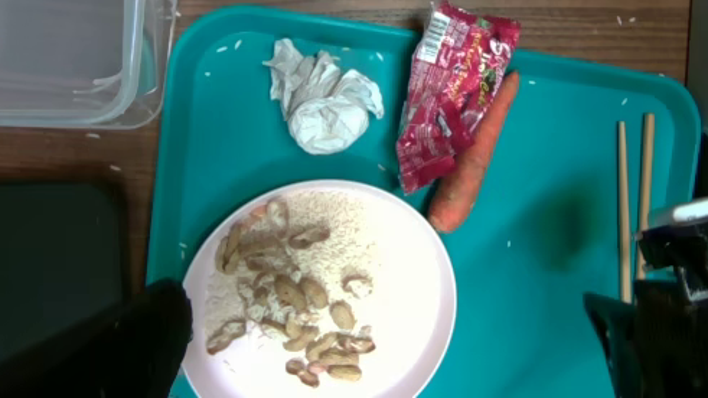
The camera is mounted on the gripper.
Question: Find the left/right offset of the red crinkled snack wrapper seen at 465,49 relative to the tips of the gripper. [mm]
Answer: Just about 35 mm right.

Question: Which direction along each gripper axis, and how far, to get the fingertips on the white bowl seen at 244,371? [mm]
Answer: Using the gripper's own axes, the move from the fingertips to the white bowl seen at 244,371 is 115 mm left, 210 mm down and 145 mm forward.

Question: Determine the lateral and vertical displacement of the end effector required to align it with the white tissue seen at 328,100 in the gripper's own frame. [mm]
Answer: Move the gripper 54 mm left and 36 mm down.

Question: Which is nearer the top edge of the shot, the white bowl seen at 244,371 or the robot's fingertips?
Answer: The robot's fingertips are nearer the top of the shot than the white bowl seen at 244,371.

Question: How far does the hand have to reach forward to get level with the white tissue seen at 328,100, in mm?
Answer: Roughly 207 mm.

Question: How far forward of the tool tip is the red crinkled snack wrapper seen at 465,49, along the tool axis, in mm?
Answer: About 241 mm, forward only.

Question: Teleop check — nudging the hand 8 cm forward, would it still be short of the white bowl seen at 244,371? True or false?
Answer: true

